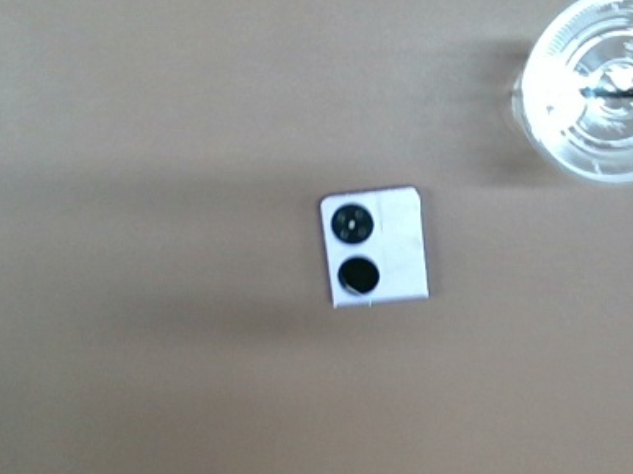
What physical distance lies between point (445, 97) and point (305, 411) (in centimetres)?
27.4

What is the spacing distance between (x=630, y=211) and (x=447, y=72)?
6.74 inches

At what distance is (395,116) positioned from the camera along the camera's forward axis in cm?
47.2

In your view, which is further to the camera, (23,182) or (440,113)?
(23,182)

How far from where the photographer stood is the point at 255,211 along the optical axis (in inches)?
19.59

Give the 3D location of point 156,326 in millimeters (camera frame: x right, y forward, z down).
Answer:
(-131, 524, 74)

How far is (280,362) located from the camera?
1.693 feet

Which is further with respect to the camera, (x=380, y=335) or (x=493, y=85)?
(x=380, y=335)

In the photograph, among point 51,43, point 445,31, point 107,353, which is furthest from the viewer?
point 107,353

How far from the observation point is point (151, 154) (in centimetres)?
50.0

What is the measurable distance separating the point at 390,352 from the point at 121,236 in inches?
9.16

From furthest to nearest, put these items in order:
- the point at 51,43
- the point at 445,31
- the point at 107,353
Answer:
the point at 107,353, the point at 51,43, the point at 445,31

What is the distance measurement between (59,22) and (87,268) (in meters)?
0.187

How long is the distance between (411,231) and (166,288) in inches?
7.96

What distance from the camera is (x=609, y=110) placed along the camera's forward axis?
13.16 inches

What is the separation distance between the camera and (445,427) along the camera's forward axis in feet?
1.663

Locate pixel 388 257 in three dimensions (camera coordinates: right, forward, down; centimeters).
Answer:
(5.5, 47.8, 1.6)

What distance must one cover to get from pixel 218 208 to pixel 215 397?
0.523 feet

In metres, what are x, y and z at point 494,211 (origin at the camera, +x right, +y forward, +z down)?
(0.135, 0.474, -0.019)

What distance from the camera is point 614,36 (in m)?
0.329

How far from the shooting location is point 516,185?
468 millimetres

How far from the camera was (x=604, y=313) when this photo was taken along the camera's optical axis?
474 millimetres

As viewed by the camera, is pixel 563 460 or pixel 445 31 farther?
pixel 563 460
